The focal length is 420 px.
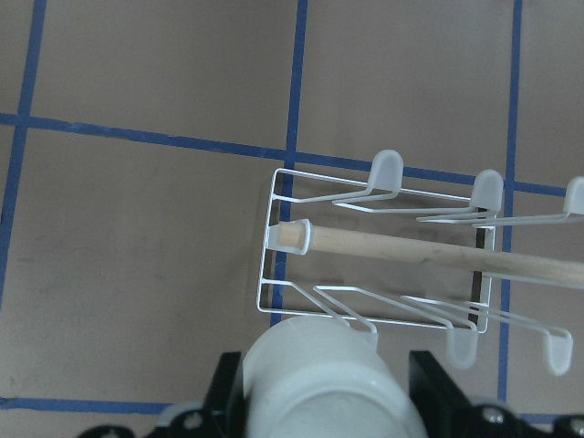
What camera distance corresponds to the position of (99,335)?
365 millimetres

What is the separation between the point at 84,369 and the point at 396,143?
353mm

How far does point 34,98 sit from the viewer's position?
36.9 cm

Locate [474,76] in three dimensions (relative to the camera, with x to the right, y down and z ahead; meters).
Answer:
(0.189, -0.150, 0.444)

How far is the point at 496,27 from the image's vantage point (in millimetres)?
453

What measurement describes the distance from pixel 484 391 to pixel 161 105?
417 millimetres

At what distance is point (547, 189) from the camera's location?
45.0cm

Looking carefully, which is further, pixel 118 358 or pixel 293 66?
pixel 293 66

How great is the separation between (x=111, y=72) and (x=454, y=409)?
38.6 centimetres

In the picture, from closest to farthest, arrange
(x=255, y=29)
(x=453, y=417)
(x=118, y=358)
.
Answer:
1. (x=453, y=417)
2. (x=118, y=358)
3. (x=255, y=29)

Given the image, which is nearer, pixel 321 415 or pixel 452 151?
pixel 321 415

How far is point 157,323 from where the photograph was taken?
14.73 inches

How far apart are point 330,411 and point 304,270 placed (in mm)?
271

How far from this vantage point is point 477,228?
432 millimetres

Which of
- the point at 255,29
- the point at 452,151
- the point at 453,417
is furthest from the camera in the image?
the point at 452,151

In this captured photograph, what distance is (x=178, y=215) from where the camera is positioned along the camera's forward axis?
38.4 centimetres

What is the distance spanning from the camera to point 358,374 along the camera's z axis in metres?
0.132

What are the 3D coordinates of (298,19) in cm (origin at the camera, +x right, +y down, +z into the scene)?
(0.5, -19.6, 41.6)

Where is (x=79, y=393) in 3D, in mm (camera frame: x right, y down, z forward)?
(-182, 149, 359)

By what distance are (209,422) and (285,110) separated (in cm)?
33.7

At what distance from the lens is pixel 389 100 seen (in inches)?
16.77

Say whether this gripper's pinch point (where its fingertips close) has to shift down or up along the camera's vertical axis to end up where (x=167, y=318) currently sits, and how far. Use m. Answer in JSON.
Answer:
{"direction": "down", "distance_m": 0.031}

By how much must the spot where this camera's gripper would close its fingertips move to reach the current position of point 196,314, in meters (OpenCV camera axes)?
(-0.099, 0.028, 0.220)

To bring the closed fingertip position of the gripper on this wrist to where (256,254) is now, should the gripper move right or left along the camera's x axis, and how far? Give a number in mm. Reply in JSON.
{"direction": "left", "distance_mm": 46}

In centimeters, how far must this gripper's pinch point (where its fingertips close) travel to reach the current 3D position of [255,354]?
3.0

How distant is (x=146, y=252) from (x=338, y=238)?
0.703 ft
